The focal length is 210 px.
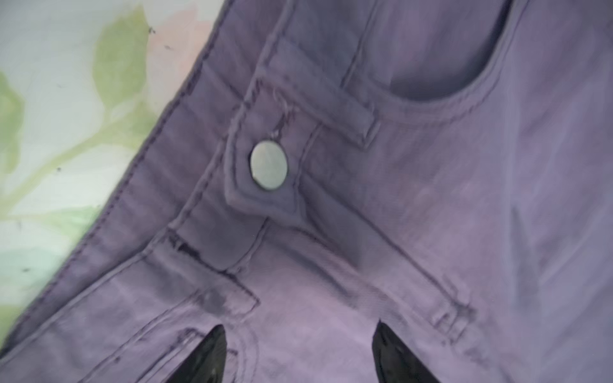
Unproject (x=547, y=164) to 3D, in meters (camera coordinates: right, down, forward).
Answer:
(0.155, -0.022, 0.135)

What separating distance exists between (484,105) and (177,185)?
0.165m

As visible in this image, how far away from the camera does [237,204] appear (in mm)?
105

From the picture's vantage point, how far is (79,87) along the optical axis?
87 mm

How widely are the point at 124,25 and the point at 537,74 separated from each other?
0.205 metres

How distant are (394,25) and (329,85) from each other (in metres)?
0.041

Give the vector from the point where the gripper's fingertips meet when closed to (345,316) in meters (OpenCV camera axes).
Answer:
(0.028, 0.016, 0.037)

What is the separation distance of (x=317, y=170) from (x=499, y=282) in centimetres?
15.1

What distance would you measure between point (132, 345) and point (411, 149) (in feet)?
0.581

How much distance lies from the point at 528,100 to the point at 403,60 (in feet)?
0.267

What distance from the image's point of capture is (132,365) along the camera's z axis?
11.4 centimetres

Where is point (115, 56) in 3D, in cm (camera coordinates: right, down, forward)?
(-7.5, -5.5, 8.7)

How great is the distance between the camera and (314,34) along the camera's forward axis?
0.319 feet

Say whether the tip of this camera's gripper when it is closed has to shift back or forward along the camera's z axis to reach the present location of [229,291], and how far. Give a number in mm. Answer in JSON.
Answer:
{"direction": "forward", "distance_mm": 20}

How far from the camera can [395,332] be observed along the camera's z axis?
5.64 inches

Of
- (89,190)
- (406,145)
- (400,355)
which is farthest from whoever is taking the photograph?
(406,145)

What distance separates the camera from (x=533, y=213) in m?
0.142

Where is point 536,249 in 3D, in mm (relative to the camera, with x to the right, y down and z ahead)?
(164, 31, 149)

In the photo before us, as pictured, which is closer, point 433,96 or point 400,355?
point 400,355

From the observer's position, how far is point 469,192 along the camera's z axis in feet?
0.421

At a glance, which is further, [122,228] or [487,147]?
[487,147]

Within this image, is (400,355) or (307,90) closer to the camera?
(400,355)

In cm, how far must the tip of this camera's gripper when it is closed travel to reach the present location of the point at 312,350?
5.5

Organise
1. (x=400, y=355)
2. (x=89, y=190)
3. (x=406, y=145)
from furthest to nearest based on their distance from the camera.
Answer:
1. (x=406, y=145)
2. (x=89, y=190)
3. (x=400, y=355)

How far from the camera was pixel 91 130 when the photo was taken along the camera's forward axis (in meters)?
0.090

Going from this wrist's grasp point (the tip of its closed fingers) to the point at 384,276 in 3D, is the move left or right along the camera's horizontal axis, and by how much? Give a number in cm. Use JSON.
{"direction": "right", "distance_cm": 5.1}

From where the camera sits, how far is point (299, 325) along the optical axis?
0.129 meters
